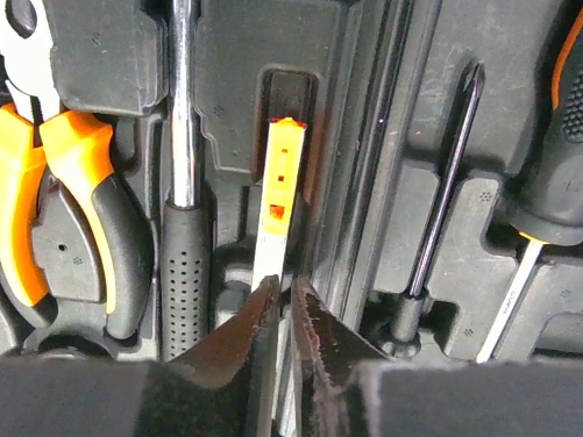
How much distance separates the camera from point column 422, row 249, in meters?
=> I'd say 0.158 meters.
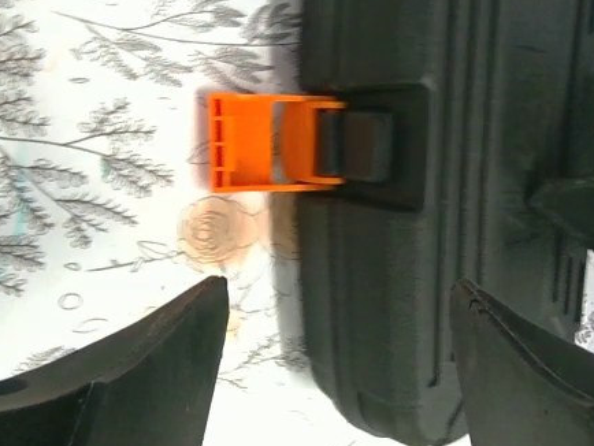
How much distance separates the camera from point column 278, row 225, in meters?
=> I'd say 0.225 meters.
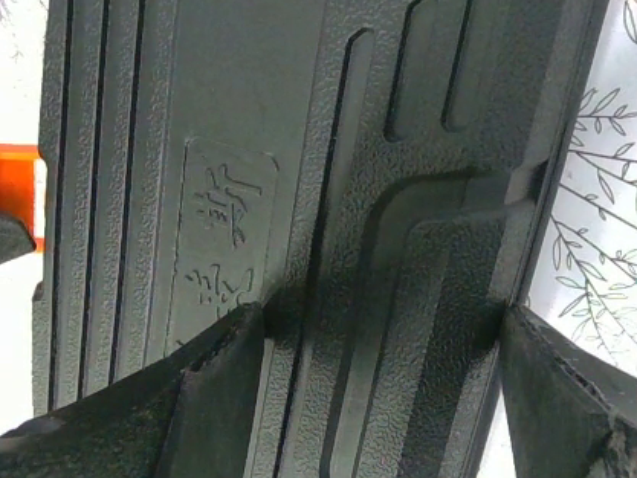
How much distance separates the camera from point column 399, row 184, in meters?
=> I'd say 0.123 meters.
